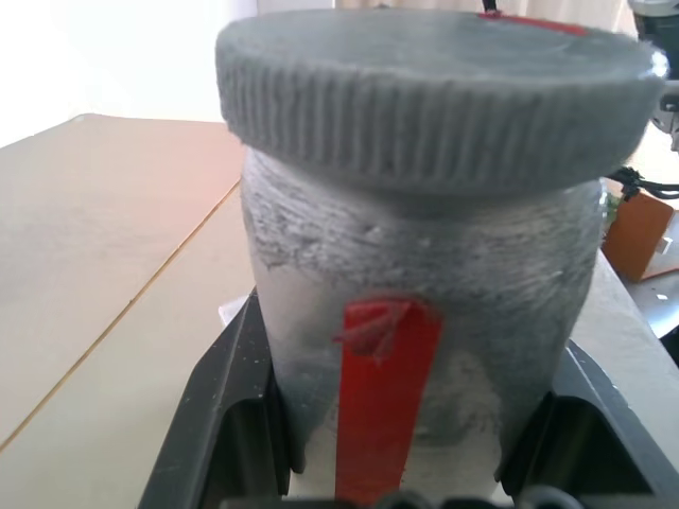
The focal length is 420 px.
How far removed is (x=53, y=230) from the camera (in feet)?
1.322

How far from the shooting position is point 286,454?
6.7cm

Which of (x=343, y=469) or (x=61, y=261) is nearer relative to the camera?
(x=343, y=469)

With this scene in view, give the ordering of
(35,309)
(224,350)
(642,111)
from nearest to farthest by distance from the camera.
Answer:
1. (642,111)
2. (224,350)
3. (35,309)

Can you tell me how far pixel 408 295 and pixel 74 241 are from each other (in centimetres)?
41.7

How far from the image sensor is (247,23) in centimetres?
6.2

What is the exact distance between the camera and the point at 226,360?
0.066 m

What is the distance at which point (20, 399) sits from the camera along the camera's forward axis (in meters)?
0.242

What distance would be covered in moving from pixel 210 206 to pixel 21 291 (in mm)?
182

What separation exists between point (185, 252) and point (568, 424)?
352mm

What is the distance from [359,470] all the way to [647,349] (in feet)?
0.956

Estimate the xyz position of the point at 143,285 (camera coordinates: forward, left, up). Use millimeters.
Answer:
(329, 155, -23)

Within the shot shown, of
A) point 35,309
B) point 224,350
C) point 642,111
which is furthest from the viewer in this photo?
point 35,309

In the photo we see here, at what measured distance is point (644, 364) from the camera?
0.262 meters

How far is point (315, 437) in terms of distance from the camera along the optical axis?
0.062 m

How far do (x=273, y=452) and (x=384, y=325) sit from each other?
1.06 inches

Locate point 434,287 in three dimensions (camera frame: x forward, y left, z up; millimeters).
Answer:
(56, -13, -4)

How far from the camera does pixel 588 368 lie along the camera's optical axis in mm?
66

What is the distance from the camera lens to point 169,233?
396 millimetres

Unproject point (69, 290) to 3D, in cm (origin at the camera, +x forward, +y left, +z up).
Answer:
(32.6, 21.3, -2.6)

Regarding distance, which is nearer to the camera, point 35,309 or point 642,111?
point 642,111

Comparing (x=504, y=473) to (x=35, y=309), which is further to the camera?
(x=35, y=309)

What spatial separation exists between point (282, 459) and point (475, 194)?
0.050m
